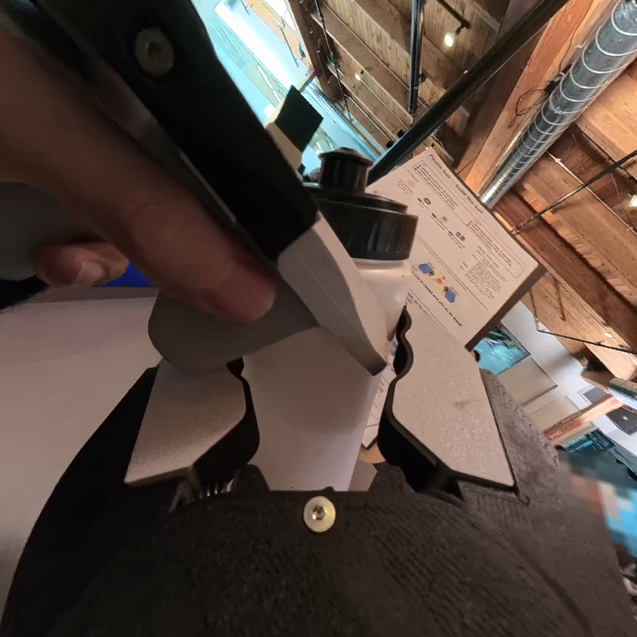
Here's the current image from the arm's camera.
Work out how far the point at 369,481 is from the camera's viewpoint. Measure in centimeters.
about 51.4 centimeters
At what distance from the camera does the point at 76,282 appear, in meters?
about 0.091 meters
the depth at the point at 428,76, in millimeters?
about 3896 millimeters
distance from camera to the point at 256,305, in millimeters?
about 67 millimeters
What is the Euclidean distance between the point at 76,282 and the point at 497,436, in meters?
about 0.132 meters
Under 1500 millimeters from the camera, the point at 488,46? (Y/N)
N
